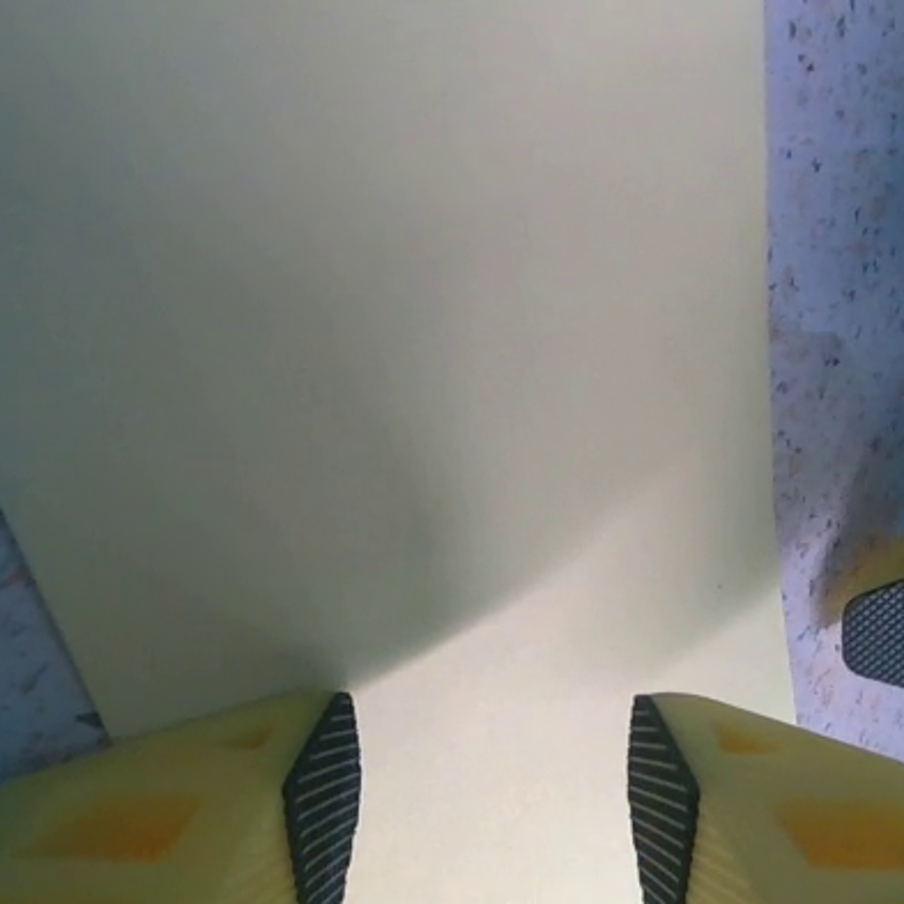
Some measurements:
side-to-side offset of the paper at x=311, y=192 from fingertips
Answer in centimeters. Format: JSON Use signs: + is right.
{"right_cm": -1.6}
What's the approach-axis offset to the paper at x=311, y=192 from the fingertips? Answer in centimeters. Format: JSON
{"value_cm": 0.9}
